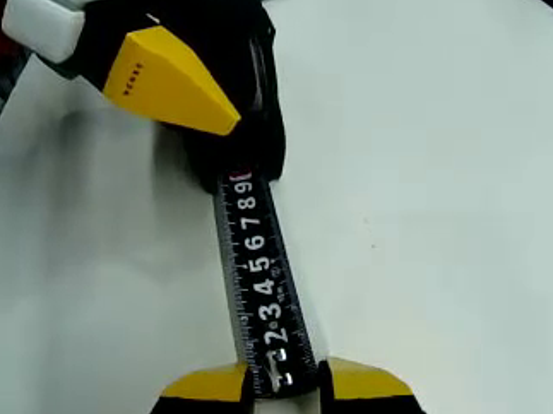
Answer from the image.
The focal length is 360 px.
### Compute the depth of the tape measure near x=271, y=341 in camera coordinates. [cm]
Approximately 11.5 centimetres.

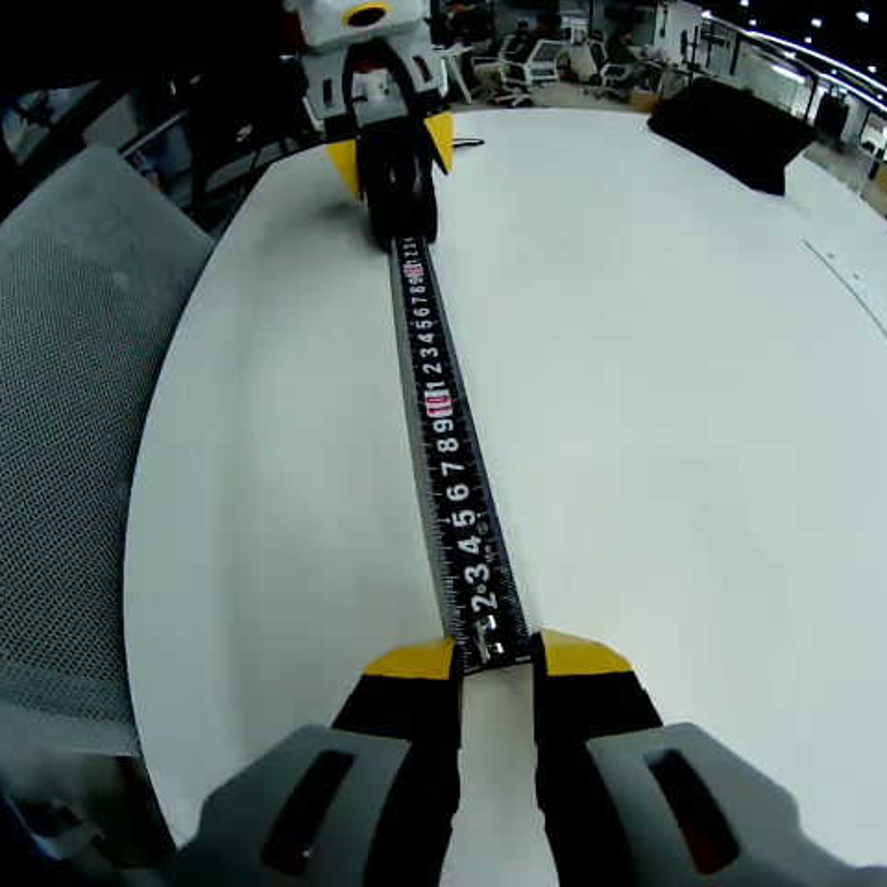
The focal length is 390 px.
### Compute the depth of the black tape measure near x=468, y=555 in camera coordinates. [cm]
Approximately 12.7 centimetres.

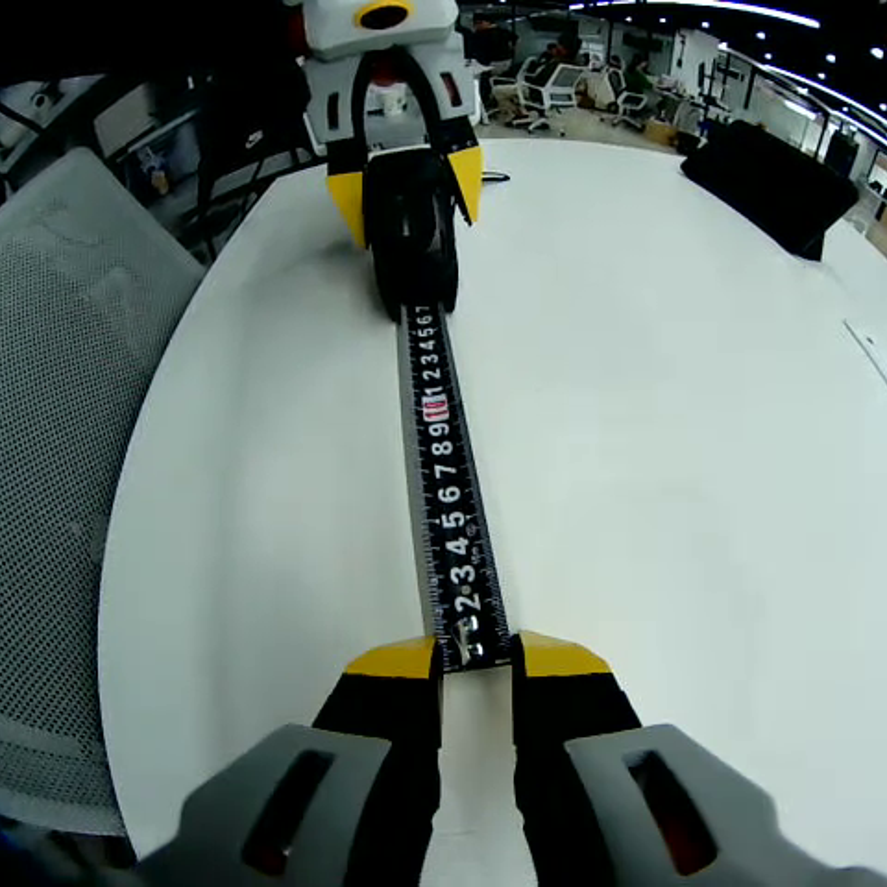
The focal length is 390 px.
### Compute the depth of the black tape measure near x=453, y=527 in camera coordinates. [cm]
Approximately 13.1 centimetres.

